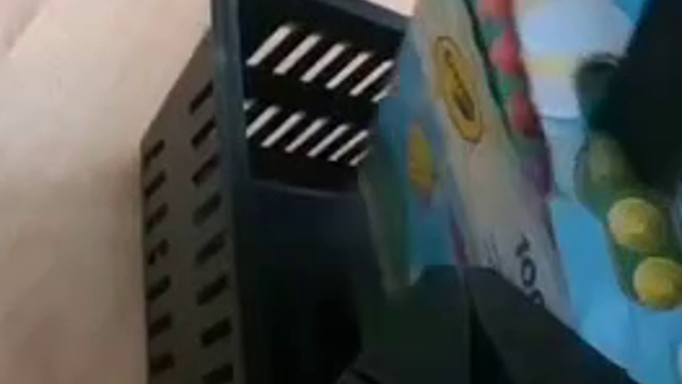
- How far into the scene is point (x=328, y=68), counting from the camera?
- About 17.1cm.
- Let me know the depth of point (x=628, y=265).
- About 9.7cm.
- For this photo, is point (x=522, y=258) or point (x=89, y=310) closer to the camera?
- Point (x=522, y=258).
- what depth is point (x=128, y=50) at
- About 19.4cm.
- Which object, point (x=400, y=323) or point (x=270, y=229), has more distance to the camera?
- Point (x=270, y=229).
